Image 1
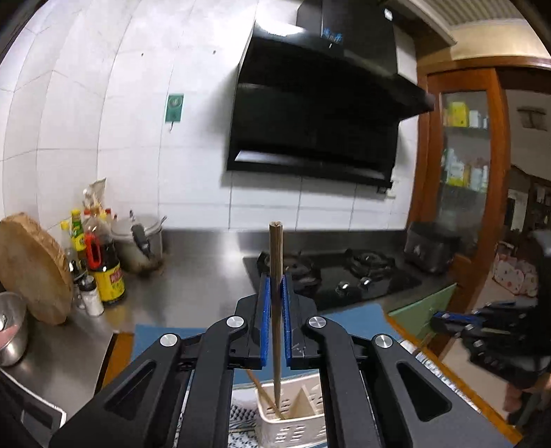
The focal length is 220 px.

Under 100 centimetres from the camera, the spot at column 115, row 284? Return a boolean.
true
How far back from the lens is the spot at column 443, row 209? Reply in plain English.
The spot at column 443, row 209 sits about 107.8 centimetres away.
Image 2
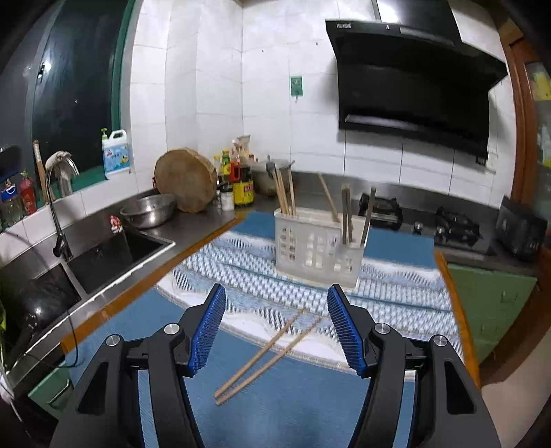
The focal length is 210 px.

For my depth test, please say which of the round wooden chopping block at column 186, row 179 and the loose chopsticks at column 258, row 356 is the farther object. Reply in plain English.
The round wooden chopping block is the more distant one.
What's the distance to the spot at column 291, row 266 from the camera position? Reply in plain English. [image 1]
Roughly 82.2 centimetres.
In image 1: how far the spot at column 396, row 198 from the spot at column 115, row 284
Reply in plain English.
It's about 149.5 centimetres.
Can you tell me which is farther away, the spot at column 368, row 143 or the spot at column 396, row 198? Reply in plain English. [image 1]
It's the spot at column 396, row 198.
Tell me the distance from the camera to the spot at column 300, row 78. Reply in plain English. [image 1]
Maybe 72.0 centimetres.
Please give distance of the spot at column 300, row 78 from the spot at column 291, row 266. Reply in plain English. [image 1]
75.6 centimetres or so.
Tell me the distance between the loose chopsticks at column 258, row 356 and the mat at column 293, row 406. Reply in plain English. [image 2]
About 10.1 centimetres.
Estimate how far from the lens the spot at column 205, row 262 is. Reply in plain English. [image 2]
About 53.6 centimetres.
